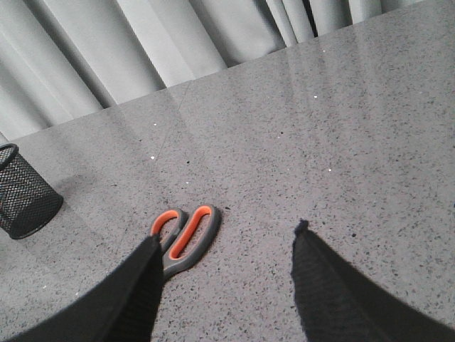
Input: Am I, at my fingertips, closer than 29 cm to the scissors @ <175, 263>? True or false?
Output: True.
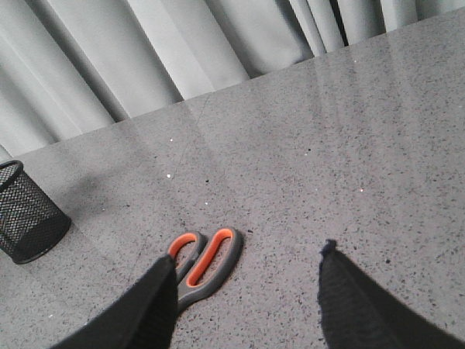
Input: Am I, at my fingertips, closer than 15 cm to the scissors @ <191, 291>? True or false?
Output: False.
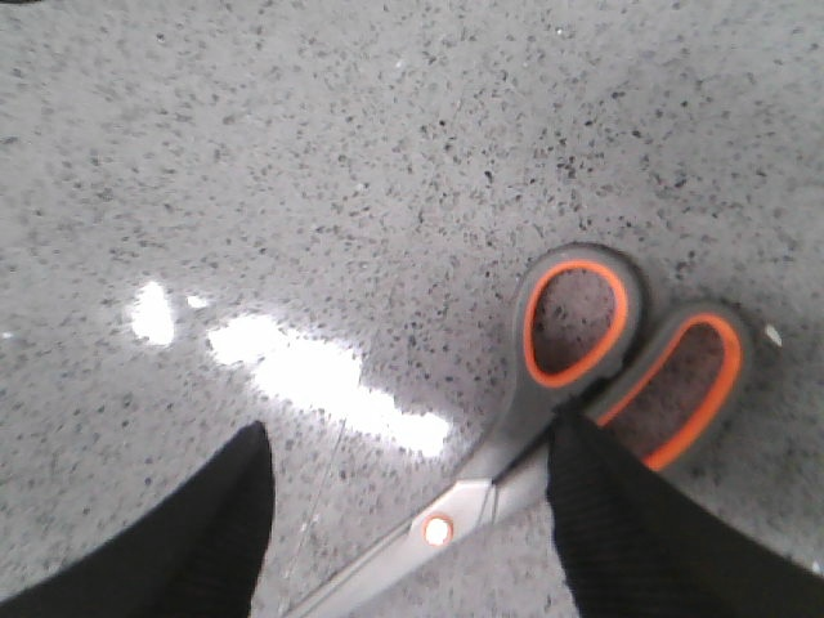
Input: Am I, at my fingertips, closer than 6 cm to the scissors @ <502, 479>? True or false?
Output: False.
